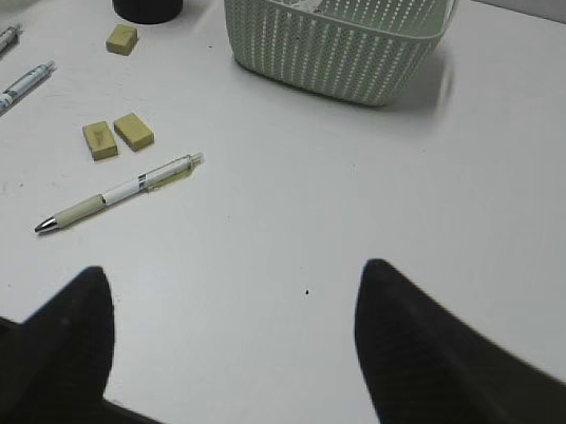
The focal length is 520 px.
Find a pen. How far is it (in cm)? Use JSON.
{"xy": [181, 167], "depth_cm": 43.8}
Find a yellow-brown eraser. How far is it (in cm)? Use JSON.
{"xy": [100, 141], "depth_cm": 43.9}
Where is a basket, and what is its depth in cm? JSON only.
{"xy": [344, 31], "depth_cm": 43.8}
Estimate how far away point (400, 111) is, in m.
0.509
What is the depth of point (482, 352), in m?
0.082
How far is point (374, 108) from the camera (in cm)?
51.0
